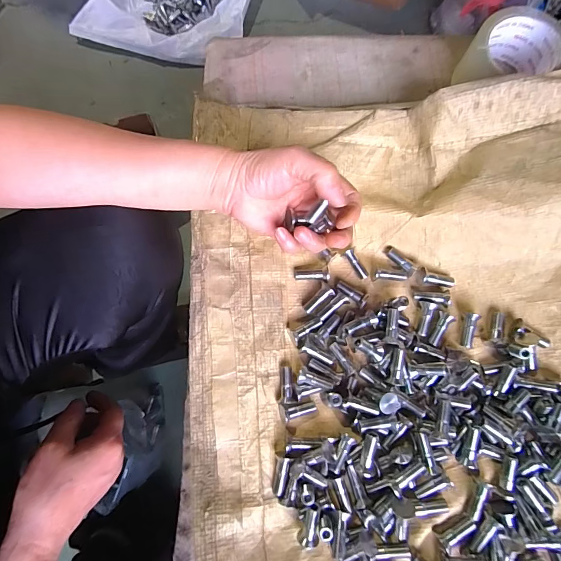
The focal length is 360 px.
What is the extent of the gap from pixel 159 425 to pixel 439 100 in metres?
0.622

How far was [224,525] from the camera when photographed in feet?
1.028

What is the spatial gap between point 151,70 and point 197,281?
2.305 feet

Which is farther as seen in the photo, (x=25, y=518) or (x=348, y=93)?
(x=348, y=93)

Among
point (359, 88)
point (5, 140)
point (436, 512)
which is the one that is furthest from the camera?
point (359, 88)

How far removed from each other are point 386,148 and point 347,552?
388 mm

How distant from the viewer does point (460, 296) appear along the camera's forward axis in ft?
1.272

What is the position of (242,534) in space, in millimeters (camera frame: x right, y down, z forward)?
(-33, 221, 316)

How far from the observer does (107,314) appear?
1.024ft

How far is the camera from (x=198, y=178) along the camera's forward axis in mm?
287

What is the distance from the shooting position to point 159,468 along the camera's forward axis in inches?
23.68

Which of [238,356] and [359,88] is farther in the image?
[359,88]

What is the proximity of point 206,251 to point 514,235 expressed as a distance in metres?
0.310

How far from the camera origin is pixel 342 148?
0.380m

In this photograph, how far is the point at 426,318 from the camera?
14.59 inches

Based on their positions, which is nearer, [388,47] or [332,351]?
[332,351]

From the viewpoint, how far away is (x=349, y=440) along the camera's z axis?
1.107 ft

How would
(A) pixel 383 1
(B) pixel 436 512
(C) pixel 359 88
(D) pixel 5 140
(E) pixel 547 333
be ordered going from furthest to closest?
(A) pixel 383 1
(C) pixel 359 88
(E) pixel 547 333
(B) pixel 436 512
(D) pixel 5 140

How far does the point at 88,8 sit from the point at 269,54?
25.35 inches

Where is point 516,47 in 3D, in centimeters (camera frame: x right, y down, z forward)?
(28.0, -27.7, 43.2)

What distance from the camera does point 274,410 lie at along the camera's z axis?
0.353m

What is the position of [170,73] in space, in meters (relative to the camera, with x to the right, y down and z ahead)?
(-0.252, -0.474, 0.833)

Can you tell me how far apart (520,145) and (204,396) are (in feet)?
1.331
